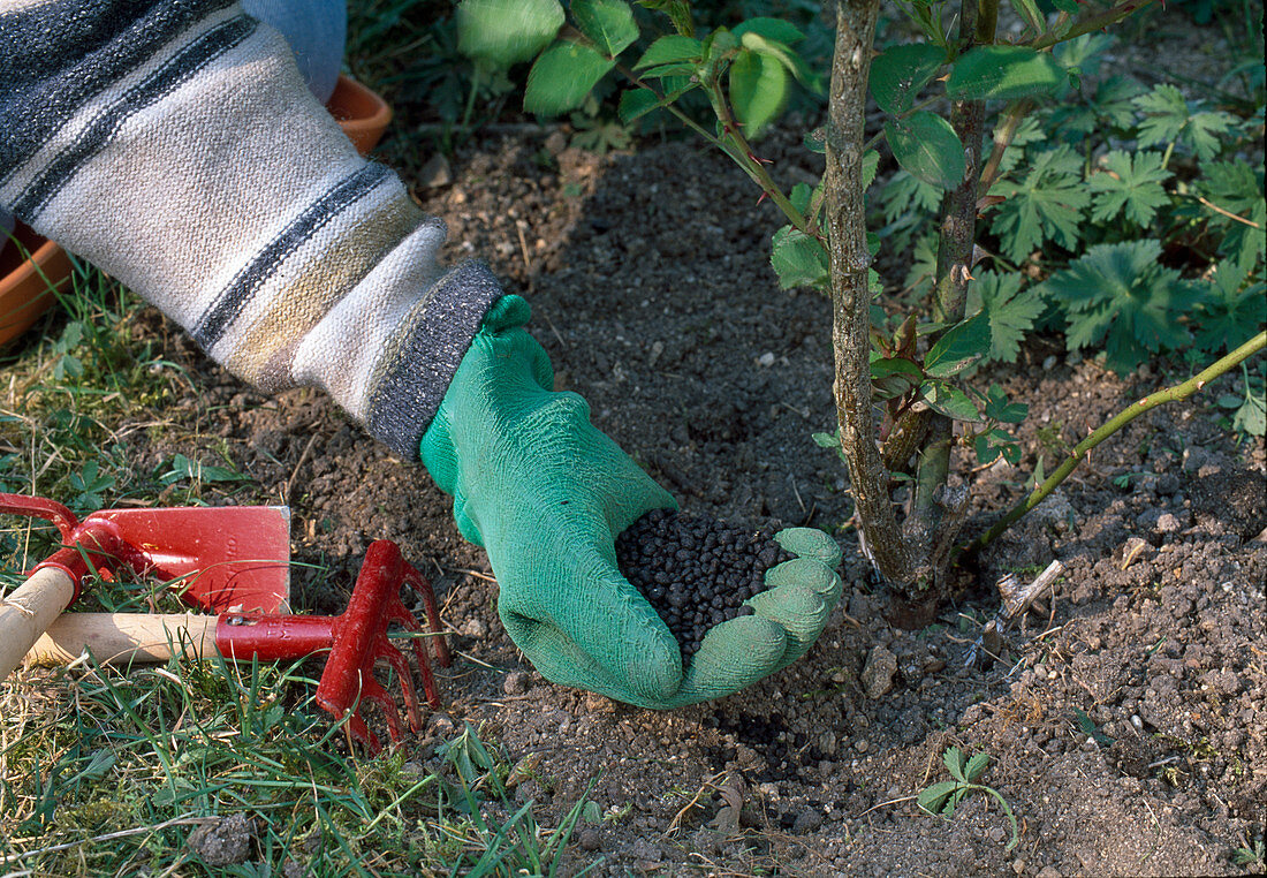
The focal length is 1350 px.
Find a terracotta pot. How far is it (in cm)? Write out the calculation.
Location: (358, 113)
Edge pixels: (339, 75), (377, 144)
Apparent span = sqrt((377 - 339)^2 + (144 - 75)^2) = 79 px
Actual span: about 4.5 cm
Distance = focal length * actual span / apparent span = 1350 * 4.5 / 79 = 76.9 cm
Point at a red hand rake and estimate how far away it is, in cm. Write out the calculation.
Location: (289, 643)
Edge pixels: (42, 638), (445, 643)
Apparent span = sqrt((445 - 42)^2 + (643 - 638)^2) = 403 px
Actual span: about 16.5 cm
Distance = focal length * actual span / apparent span = 1350 * 16.5 / 403 = 55.3 cm
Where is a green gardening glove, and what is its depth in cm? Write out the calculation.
Location: (575, 531)
Edge pixels: (446, 394), (750, 683)
Apparent span = sqrt((750 - 446)^2 + (683 - 394)^2) = 419 px
Actual span: about 16.8 cm
Distance = focal length * actual span / apparent span = 1350 * 16.8 / 419 = 54.1 cm
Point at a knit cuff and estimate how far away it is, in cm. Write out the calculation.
Location: (429, 356)
Edge pixels: (382, 440), (479, 263)
Apparent span = sqrt((479 - 382)^2 + (440 - 263)^2) = 202 px
Actual span: about 8.9 cm
Distance = focal length * actual span / apparent span = 1350 * 8.9 / 202 = 59.5 cm
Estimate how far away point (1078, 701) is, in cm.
54.7
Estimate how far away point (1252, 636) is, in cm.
55.8
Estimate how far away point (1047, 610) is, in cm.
58.5
